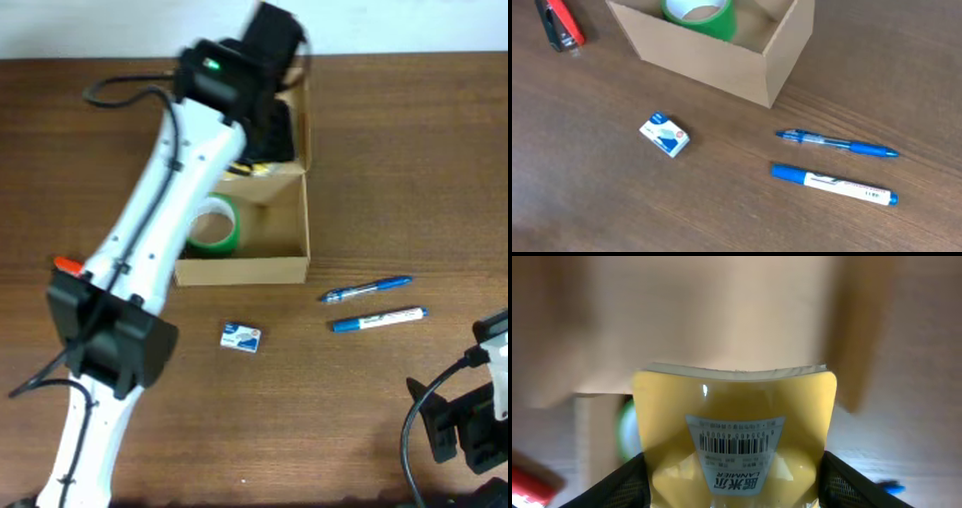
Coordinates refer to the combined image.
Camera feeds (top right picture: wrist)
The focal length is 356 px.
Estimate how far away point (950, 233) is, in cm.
37.3
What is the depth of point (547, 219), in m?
0.386
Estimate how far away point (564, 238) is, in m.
0.377
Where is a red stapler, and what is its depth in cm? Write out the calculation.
Location: (557, 18)
Opposite edges: (544, 26), (570, 13)
Span in pixels = √((570 − 544)² + (26 − 13)²) = 29 px
True span ≈ 4.0 cm
Distance = focal length × true span / span in pixels = 356 × 4.0 / 29 = 49.1 cm
